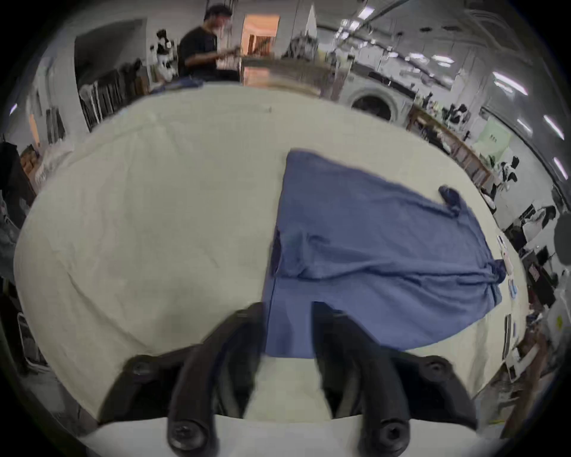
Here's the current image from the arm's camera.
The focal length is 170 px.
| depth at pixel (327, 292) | 0.168 m |
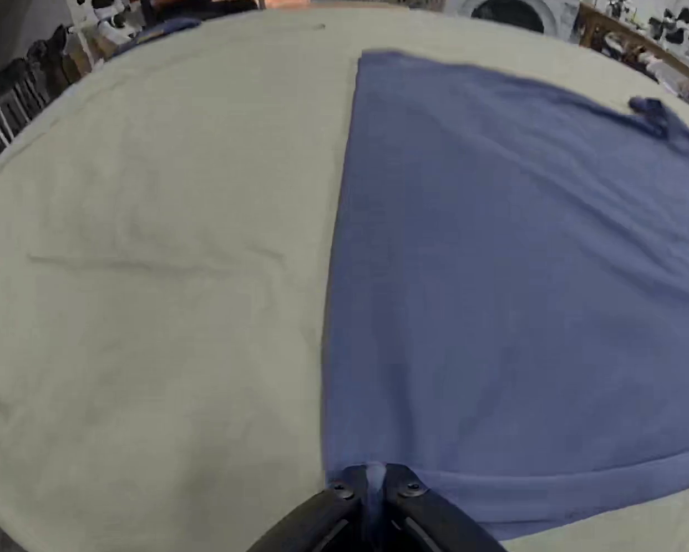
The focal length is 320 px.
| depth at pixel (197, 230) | 0.182 m |
